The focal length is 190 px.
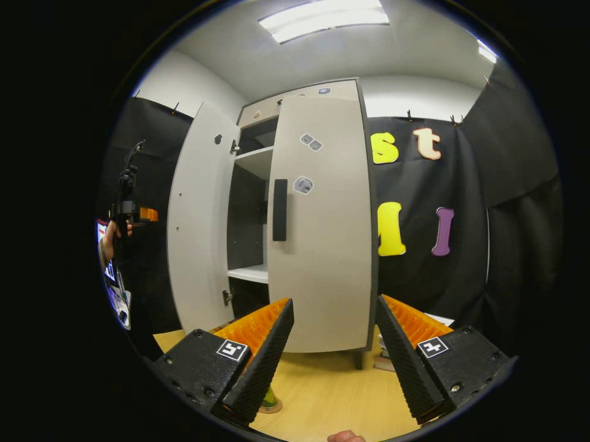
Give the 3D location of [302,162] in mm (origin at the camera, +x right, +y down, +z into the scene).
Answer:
(14, -165, 445)

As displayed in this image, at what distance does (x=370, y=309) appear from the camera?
0.349m

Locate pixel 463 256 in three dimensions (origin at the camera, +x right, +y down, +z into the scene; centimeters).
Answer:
(83.4, 18.5, 61.8)

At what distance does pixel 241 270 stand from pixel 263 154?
48.2cm

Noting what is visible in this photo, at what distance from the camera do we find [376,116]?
875mm

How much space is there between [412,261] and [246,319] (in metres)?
0.878

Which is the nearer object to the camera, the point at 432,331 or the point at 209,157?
the point at 432,331

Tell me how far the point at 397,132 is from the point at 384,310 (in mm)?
1100

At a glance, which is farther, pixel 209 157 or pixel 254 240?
pixel 254 240

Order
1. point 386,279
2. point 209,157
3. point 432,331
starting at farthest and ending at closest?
point 386,279 > point 209,157 > point 432,331

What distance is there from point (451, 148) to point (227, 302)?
1.409 m

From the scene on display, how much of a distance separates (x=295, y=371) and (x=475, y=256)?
101.4 centimetres

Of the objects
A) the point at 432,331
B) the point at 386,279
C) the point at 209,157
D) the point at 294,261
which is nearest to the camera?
the point at 432,331

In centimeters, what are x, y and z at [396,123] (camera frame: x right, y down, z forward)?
(55.8, -68.7, 82.5)

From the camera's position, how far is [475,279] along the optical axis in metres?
0.555

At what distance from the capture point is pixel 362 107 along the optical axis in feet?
1.440

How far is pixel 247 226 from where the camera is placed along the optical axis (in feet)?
2.524

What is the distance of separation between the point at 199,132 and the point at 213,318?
2.383ft

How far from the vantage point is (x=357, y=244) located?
1.261 feet

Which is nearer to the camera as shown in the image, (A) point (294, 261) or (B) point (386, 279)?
(A) point (294, 261)

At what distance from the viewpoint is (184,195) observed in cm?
48.5

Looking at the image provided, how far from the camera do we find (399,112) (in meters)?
0.829

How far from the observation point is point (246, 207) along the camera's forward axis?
2.502ft
